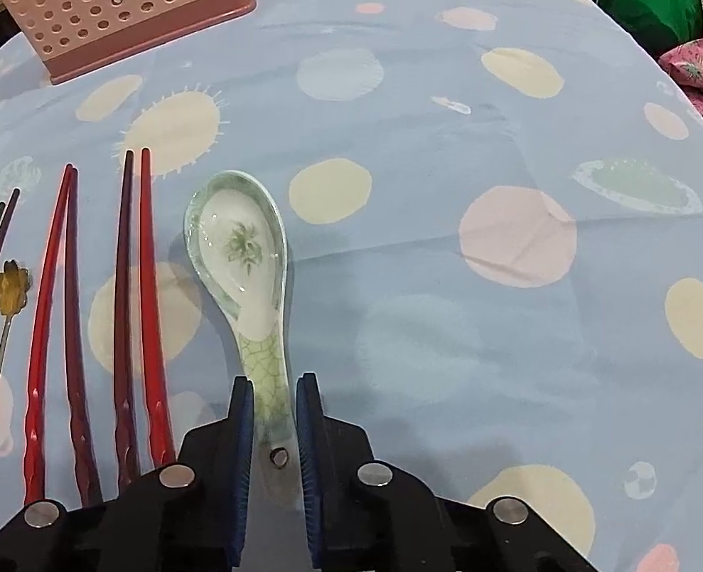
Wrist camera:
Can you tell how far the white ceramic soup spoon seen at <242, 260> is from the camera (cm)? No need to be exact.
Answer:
The white ceramic soup spoon seen at <242, 260> sits about 15 centimetres away.
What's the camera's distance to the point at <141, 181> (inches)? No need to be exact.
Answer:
Close to 8 inches.
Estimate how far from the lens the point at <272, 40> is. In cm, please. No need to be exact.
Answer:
Close to 25 centimetres.
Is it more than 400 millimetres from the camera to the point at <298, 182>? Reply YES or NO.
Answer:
NO
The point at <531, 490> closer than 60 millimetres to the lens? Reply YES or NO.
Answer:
NO
